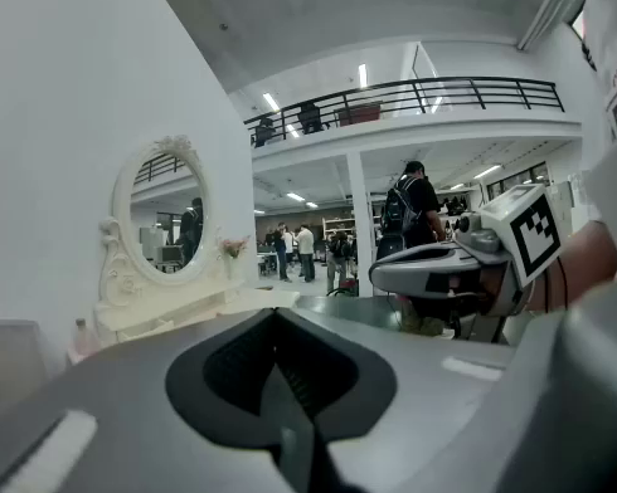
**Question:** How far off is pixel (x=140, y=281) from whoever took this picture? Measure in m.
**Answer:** 0.547m

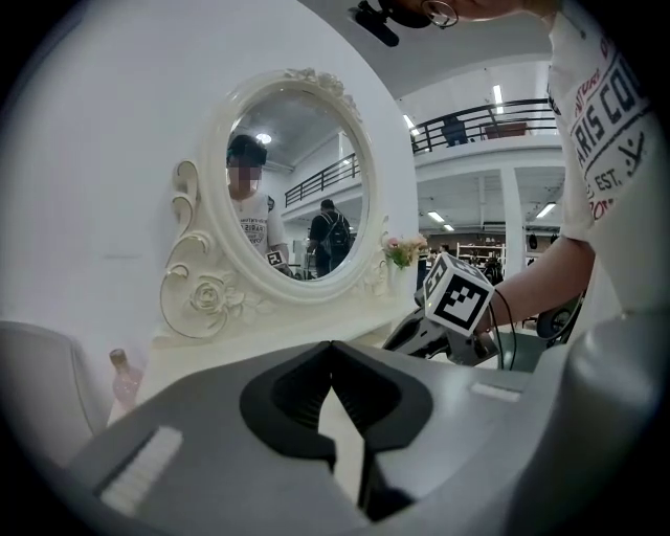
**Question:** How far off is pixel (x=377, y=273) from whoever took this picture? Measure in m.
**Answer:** 0.561m

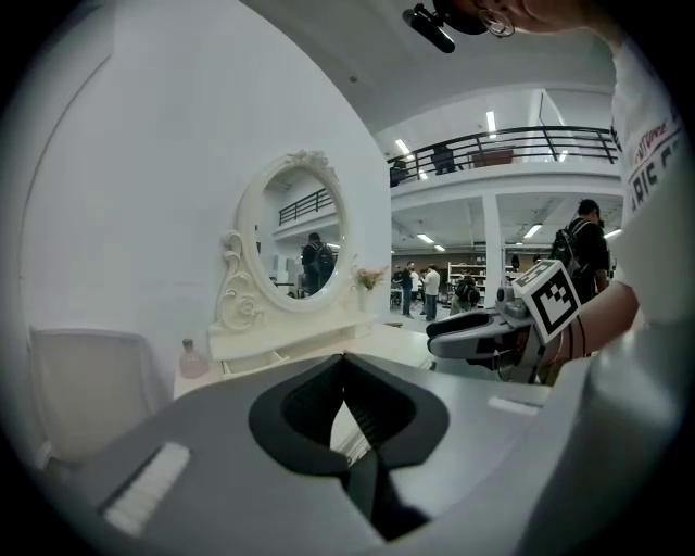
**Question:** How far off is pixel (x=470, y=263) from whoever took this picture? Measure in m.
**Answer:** 5.019m

